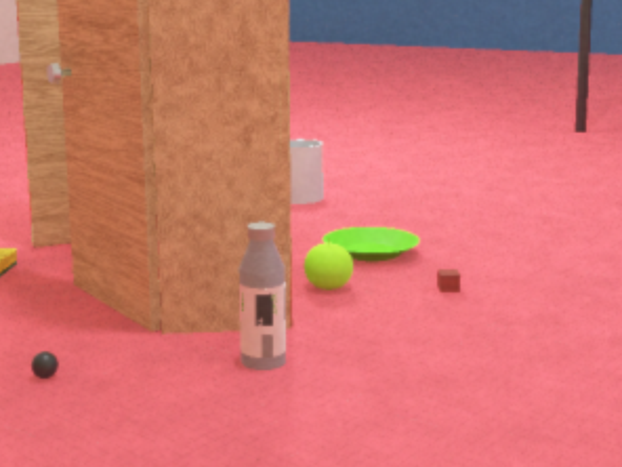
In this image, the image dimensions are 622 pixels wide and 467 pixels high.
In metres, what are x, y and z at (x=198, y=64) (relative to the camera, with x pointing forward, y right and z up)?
(1.110, -0.131, 0.197)

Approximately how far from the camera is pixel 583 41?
98.94 inches

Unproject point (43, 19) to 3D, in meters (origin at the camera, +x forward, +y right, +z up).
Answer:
(1.464, -0.420, 0.334)

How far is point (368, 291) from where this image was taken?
4.432 feet

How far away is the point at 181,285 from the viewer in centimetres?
117.8

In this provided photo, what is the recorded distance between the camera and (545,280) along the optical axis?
1398mm

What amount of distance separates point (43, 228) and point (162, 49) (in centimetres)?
55.8

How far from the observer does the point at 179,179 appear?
114.3 cm

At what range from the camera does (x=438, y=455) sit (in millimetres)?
910

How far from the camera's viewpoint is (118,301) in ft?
4.108

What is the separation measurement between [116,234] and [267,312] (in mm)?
267

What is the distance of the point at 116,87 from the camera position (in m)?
1.159
